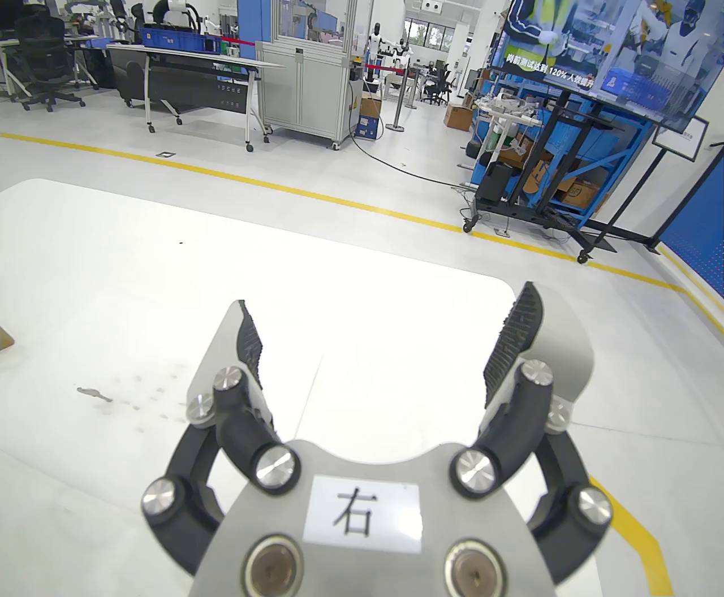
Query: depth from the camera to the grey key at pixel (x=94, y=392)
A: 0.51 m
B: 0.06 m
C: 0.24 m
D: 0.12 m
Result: C
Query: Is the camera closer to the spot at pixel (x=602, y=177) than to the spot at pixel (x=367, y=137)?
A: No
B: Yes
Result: B
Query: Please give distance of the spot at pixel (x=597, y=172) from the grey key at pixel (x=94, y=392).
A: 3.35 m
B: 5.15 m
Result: A
